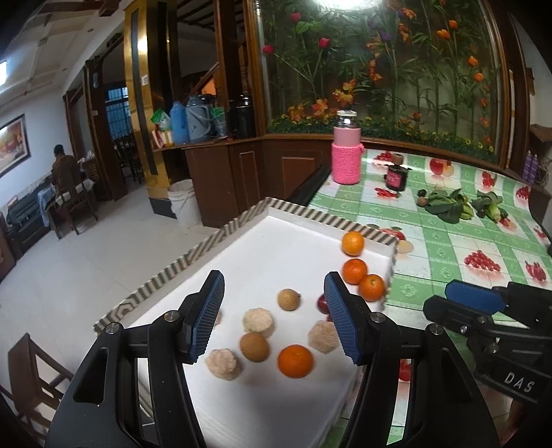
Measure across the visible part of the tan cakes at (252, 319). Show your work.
True size ≈ 3.0 cm
Endpoints: (242, 317), (273, 324)
Size in the image = sqrt((273 - 242)^2 + (324 - 317)^2) = 32 px
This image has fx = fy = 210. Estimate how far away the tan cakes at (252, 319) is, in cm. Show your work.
Depth = focal length * true size / size in the image = 210 * 3.0 / 32 = 19.7 cm
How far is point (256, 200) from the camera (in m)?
1.652
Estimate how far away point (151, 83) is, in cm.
135.7
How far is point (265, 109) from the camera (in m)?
1.332
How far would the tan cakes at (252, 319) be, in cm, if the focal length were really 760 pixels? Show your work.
Depth = focal length * true size / size in the image = 760 * 3.0 / 32 = 71.2 cm
